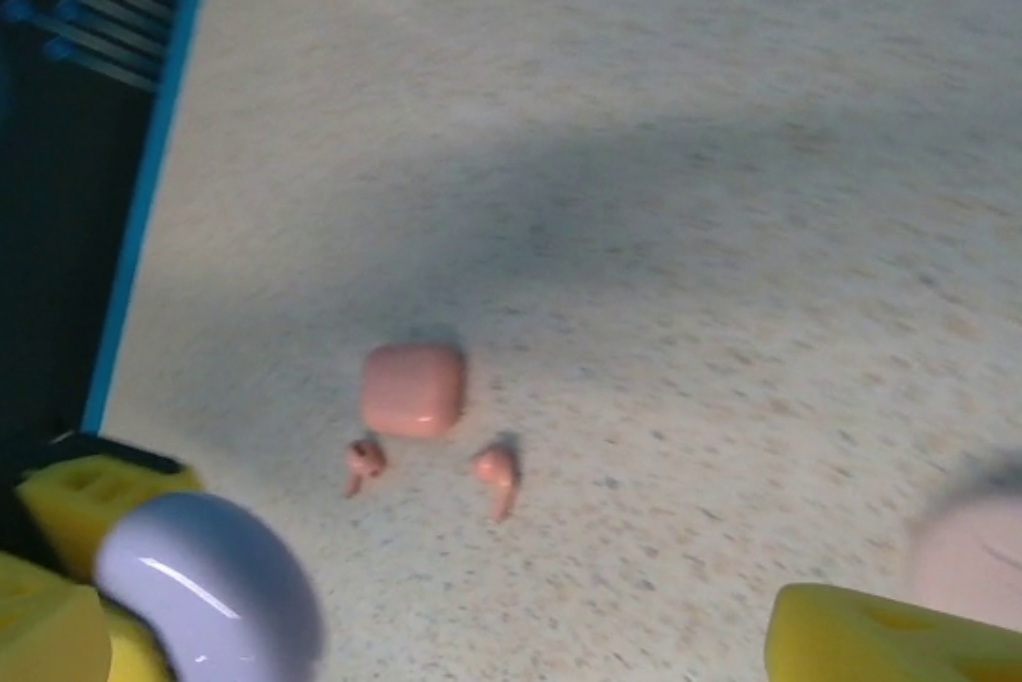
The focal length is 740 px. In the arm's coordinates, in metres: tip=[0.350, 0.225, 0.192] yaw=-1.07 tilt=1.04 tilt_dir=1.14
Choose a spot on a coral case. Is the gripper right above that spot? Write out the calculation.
Coral case: pixel (414, 387)
Spot straight below the gripper: (871, 594)
Gap right in the image ~ -0.170 m
Gap up in the image ~ 0.091 m
Image right, in the arm's axes = (cos(yaw), sin(yaw)) = (cos(-1.07), sin(-1.07)) = (0.480, -0.877)
Image up, in the arm's axes = (-sin(yaw), cos(yaw)) = (0.877, 0.480)
Move = gap right * image right + gap up * image up = -0.170 * (0.480, -0.877) + 0.091 * (0.877, 0.480) = (-0.002, 0.193) m
New position = tip + move = (0.350, 0.225) + (-0.002, 0.193) = (0.348, 0.418) m
Distance to move = sqrt((-0.002)**2 + 0.193**2) = 0.193 m
Lined up (within 0.02 m)? 0.193 >= 0.02, so no
